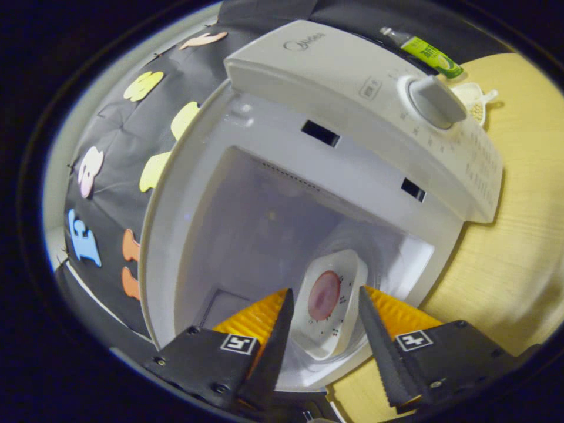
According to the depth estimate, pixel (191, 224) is 105 millimeters from the camera.
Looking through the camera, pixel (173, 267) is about 108 millimeters away.
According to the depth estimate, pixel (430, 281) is 136 millimeters from the camera.
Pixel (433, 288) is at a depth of 142 millimeters.
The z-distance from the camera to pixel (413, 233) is 121 millimeters.
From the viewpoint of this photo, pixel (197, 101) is 490 millimeters away.
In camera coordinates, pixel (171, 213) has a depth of 101 millimeters.
